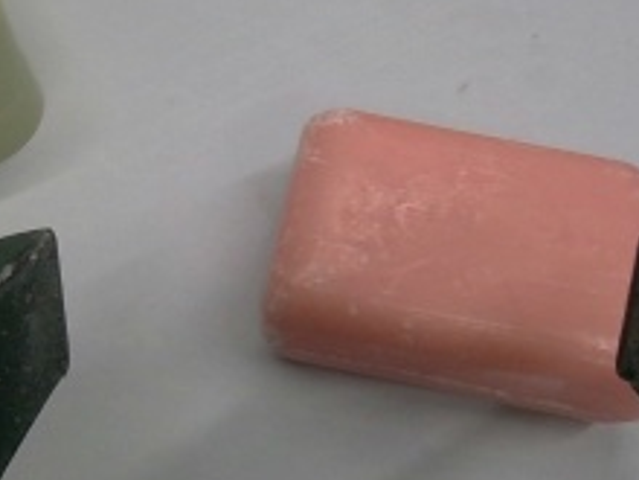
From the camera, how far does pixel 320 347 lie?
4.74 inches

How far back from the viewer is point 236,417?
0.416 feet

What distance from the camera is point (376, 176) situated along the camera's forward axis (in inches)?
5.06

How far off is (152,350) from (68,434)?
2.3cm

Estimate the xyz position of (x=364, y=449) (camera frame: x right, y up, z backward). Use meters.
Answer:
(0.009, -0.041, -0.127)

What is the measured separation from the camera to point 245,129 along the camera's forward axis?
0.546 feet

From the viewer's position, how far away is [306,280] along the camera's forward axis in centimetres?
11.6

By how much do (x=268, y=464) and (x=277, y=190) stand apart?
6.6 centimetres

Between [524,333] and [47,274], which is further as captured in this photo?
[524,333]

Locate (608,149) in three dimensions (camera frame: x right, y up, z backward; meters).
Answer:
(0.079, 0.025, -0.177)

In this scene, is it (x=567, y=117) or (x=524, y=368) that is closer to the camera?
(x=524, y=368)

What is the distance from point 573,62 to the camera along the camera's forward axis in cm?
19.5

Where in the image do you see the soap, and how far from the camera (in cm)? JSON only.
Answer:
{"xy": [460, 263], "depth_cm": 12.1}

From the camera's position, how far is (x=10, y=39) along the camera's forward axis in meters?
0.14

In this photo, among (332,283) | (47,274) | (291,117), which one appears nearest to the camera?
(47,274)

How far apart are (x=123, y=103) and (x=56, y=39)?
33mm

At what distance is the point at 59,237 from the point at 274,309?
60 mm

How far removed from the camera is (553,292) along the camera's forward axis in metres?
0.12
